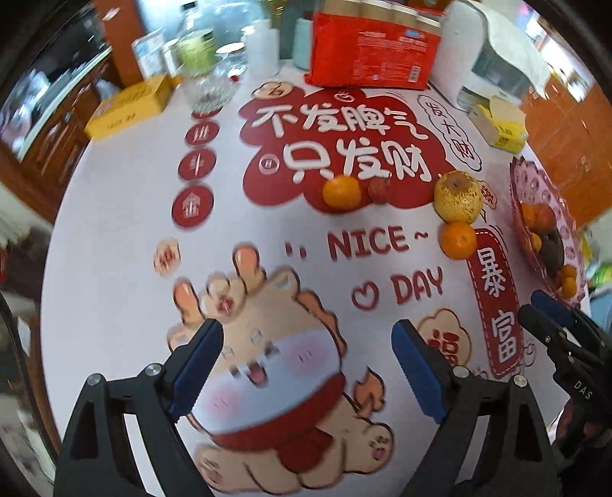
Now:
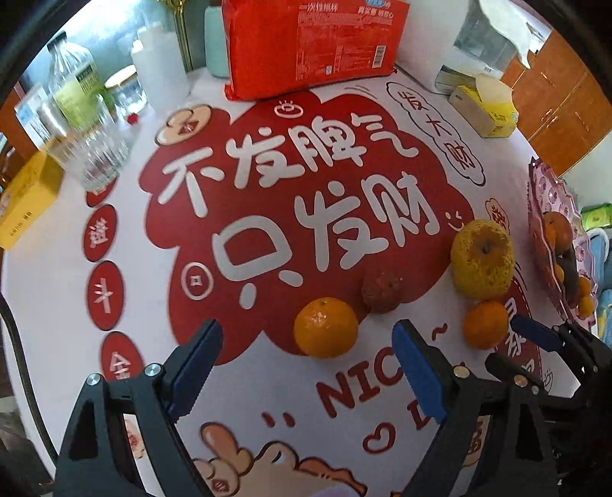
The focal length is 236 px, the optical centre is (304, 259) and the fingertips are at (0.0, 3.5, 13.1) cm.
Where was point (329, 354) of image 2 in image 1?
[339, 208]
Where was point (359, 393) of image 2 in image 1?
[356, 249]
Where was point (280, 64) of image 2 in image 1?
[343, 67]
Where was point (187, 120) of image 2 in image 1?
[276, 88]
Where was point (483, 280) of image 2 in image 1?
[451, 199]
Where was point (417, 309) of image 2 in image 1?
[406, 216]
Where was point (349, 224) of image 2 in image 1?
[368, 159]
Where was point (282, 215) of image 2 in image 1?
[328, 145]
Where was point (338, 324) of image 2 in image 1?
[348, 190]
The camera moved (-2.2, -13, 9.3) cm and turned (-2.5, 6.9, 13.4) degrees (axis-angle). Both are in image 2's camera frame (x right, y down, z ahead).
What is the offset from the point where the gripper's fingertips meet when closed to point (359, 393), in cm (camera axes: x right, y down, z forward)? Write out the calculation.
In image 1: (356, 249)
Lens distortion: too large to triangulate
Estimated depth ≈ 15.3 cm
Right of the camera ≈ 4.1 cm
Down from the camera ≈ 10.1 cm
Offset = (right, down, depth) - fingertips = (4.1, 10.1, 15.3) - (0.0, 3.5, 13.1) = (4.1, 6.6, 2.2) cm
Between the fingers? no
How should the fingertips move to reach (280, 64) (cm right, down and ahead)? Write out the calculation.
In image 1: (343, 67)
Lens distortion: too large to triangulate
Estimated depth ≈ 19.5 cm
Right of the camera ≈ -2.6 cm
Down from the camera ≈ -21.7 cm
Offset = (right, down, depth) - fingertips = (-2.6, -21.7, 19.5) - (0.0, 3.5, 13.1) = (-2.6, -25.2, 6.4) cm
Between the fingers? no
